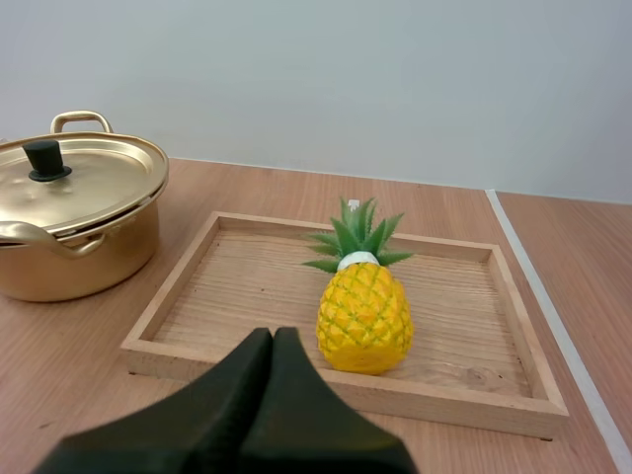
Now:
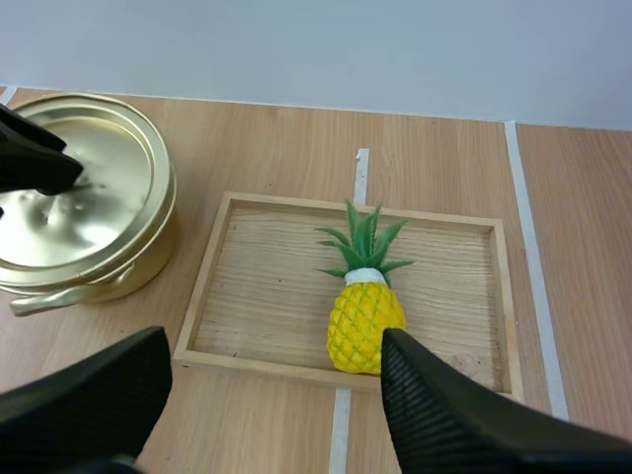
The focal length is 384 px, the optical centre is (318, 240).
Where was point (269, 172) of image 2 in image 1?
[259, 210]
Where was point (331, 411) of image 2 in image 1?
hidden
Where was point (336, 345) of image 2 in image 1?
[328, 318]
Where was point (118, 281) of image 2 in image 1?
[81, 252]
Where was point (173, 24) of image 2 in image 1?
[190, 84]
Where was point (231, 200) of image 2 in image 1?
[219, 218]
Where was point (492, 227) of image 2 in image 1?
[490, 251]
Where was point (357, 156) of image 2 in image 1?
[348, 204]
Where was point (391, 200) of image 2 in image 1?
hidden
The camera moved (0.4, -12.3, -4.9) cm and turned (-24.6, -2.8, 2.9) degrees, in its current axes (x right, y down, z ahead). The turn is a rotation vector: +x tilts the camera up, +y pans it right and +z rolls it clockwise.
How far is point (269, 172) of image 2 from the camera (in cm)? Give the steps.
Match in image 1: (259, 210)
Lens distortion: small
Corrected for the turn = (259, 210) rotated by (24.6, 2.8, -2.9) degrees = (265, 31)
Shift in y = 31 − 172 = -141 px
Pixels from centre = 31 − 240 = -209 px
Depth = (focal length × move down − pixels from centre × move ahead) ÷ shift = (384 × (-12.3) − (-209) × (-4.9)) ÷ (-141) = (-4723.2 − 1024.1) ÷ (-141) = -5747.3 ÷ (-141) = 40.8 cm
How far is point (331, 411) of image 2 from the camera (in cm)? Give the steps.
Match in image 1: hidden, so can't triangulate
Estimated depth ≈ 29.2 cm
